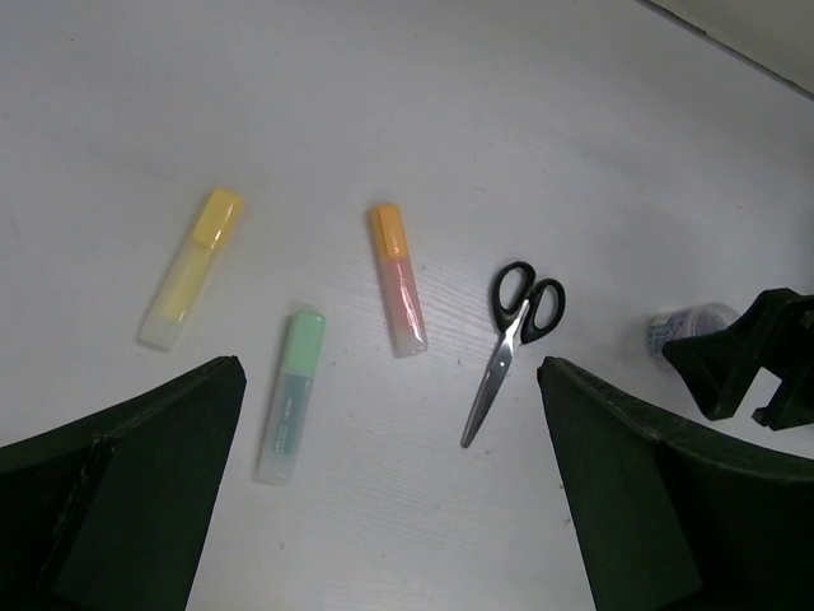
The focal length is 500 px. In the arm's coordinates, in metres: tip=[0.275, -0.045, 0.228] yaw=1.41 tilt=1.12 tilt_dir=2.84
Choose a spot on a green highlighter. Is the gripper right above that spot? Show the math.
Green highlighter: at (290, 396)
Going straight down, the gripper lands at: (317, 398)
Gap right in the image ≈ -0.019 m
Gap up in the image ≈ 0.001 m
Image right, in the arm's axes = (cos(yaw), sin(yaw)) = (cos(1.41), sin(1.41)) = (0.160, 0.987)
Image up, in the arm's axes = (-sin(yaw), cos(yaw)) = (-0.987, 0.160)
Move = gap right · image right + gap up · image up = -0.019 · (0.160, 0.987) + 0.001 · (-0.987, 0.160) = (-0.004, -0.019) m
New position = tip + move = (0.275, -0.045) + (-0.004, -0.019) = (0.271, -0.064) m
Distance to move = √((-0.004)² + (-0.019)²) = 0.019 m
Lined up (within 0.02 m)? 0.019 < 0.02, so yes
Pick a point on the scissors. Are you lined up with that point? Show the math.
Scissors: at (511, 341)
Going straight down, the gripper lands at: (317, 398)
Gap right in the image ≈ 0.153 m
Gap up in the image ≈ 0.046 m
Image right, in the arm's axes = (cos(yaw), sin(yaw)) = (cos(1.41), sin(1.41)) = (0.160, 0.987)
Image up, in the arm's axes = (-sin(yaw), cos(yaw)) = (-0.987, 0.160)
Move = gap right · image right + gap up · image up = 0.153 · (0.160, 0.987) + 0.046 · (-0.987, 0.160) = (-0.021, 0.158) m
New position = tip + move = (0.275, -0.045) + (-0.021, 0.158) = (0.254, 0.113) m
Distance to move = √((-0.021)² + 0.158²) = 0.159 m
Lined up (within 0.02 m)? 0.159 ≥ 0.02, so no
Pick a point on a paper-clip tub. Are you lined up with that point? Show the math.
Paper-clip tub: at (687, 329)
Going straight down, the gripper lands at: (317, 398)
Gap right in the image ≈ 0.293 m
Gap up in the image ≈ 0.057 m
Image right, in the arm's axes = (cos(yaw), sin(yaw)) = (cos(1.41), sin(1.41)) = (0.160, 0.987)
Image up, in the arm's axes = (-sin(yaw), cos(yaw)) = (-0.987, 0.160)
Move = gap right · image right + gap up · image up = 0.293 · (0.160, 0.987) + 0.057 · (-0.987, 0.160) = (-0.009, 0.298) m
New position = tip + move = (0.275, -0.045) + (-0.009, 0.298) = (0.266, 0.253) m
Distance to move = √((-0.009)² + 0.298²) = 0.298 m
Lined up (within 0.02 m)? 0.298 ≥ 0.02, so no
